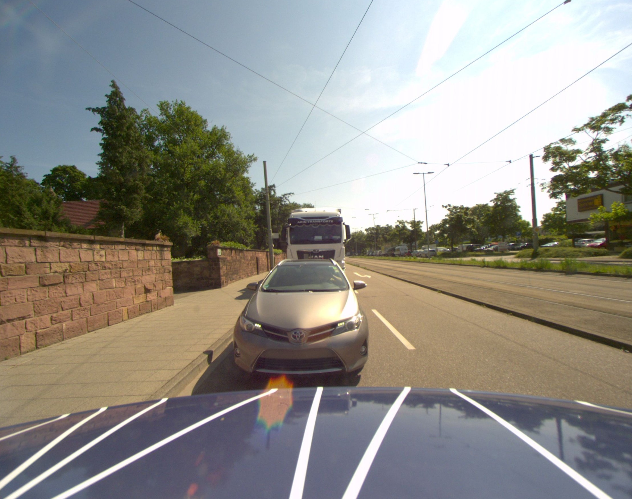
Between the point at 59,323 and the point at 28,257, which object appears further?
the point at 59,323

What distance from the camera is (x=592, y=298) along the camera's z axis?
712 cm

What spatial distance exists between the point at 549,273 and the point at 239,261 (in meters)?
16.5

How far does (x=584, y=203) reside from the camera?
90.0 ft

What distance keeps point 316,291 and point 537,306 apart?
20.2ft

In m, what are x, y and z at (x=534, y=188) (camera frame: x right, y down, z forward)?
(22.17, -6.13, 25.98)

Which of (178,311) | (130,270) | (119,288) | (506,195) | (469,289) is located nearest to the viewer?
(119,288)

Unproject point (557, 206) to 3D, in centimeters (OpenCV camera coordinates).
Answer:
(4619, -815, 4885)

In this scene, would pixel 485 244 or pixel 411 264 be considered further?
pixel 485 244

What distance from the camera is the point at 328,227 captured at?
428 inches

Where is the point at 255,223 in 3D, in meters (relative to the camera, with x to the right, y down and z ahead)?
(-9.11, -3.78, 39.38)

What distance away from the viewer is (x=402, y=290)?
11304 mm

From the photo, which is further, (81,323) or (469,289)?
(469,289)

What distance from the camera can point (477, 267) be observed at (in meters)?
18.2

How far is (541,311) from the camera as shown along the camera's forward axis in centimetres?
619

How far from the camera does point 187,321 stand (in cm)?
653

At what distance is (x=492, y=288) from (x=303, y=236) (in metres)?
8.20

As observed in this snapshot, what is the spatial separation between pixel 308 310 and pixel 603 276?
13332mm

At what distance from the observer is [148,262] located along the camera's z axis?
717 cm

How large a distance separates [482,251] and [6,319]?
54811 millimetres

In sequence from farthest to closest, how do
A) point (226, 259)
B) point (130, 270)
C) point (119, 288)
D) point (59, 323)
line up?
point (226, 259)
point (130, 270)
point (119, 288)
point (59, 323)

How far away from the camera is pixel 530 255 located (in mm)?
25721

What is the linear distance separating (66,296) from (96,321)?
0.84 metres
